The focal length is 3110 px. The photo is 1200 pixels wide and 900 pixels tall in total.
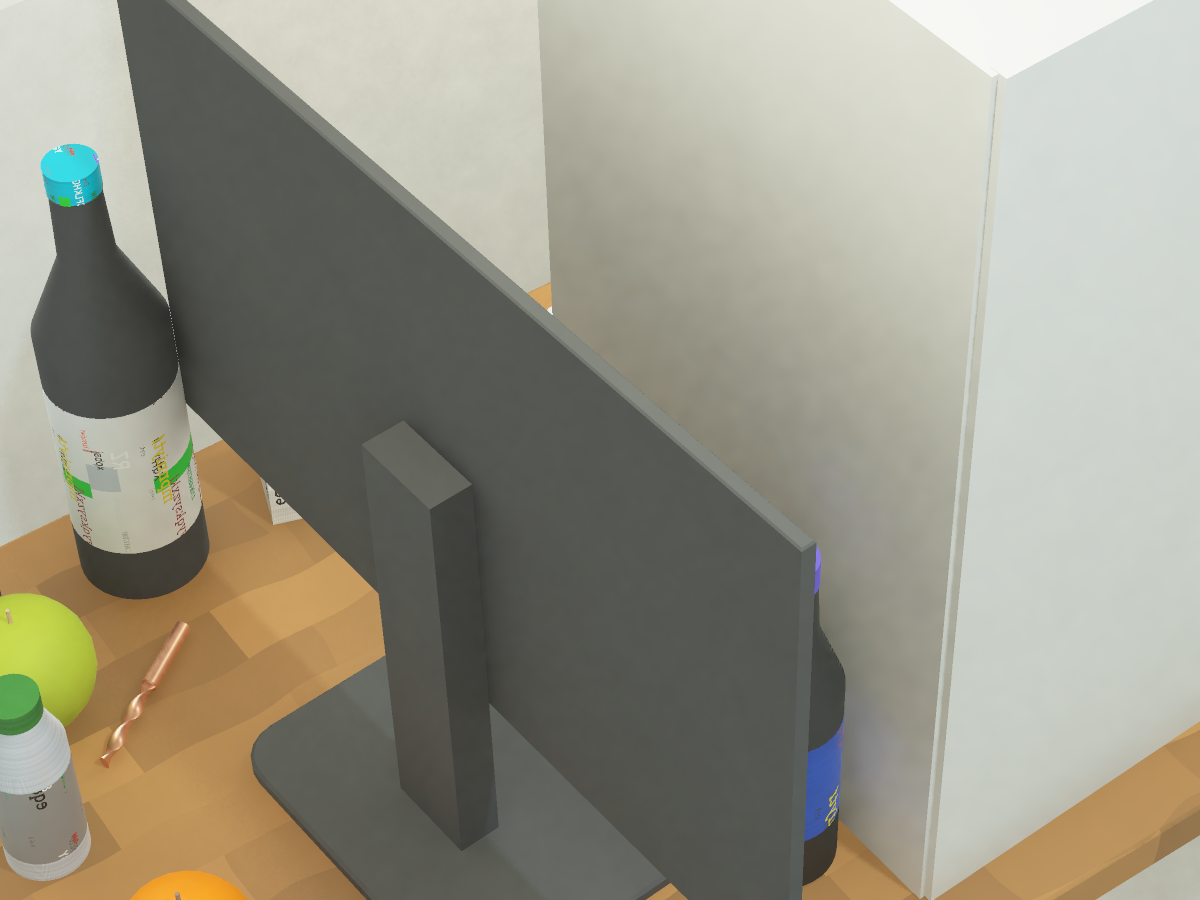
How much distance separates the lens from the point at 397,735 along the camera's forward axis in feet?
5.42

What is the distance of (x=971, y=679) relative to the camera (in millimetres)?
1519

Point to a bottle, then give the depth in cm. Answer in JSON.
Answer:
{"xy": [114, 398], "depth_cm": 168.0}

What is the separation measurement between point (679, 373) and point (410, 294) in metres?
0.21

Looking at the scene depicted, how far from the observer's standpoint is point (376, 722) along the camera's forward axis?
1719 mm

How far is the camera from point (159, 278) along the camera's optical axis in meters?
2.03

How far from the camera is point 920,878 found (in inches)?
64.13

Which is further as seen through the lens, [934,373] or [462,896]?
[462,896]

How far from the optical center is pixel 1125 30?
1.27 metres

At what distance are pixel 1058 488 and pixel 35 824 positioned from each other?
1.856ft

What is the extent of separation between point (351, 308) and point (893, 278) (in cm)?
27.7

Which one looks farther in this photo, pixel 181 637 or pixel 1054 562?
pixel 181 637

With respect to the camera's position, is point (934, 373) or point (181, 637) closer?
point (934, 373)

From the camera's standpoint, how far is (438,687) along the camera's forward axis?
5.139 feet

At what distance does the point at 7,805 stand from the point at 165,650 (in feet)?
0.56

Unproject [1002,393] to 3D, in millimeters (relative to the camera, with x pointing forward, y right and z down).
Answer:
(1376, 178, -25)

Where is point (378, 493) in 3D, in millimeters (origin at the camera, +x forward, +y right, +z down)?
(1504, -107, 21)

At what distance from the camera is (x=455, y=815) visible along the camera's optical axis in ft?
5.37
